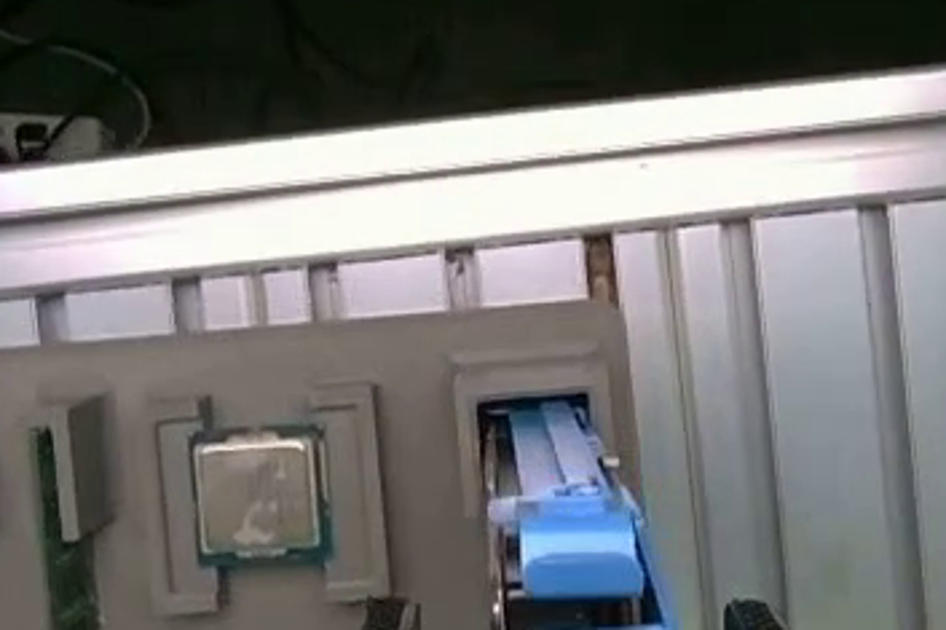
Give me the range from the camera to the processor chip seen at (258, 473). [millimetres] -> about 285 mm
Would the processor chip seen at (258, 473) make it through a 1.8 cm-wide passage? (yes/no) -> no
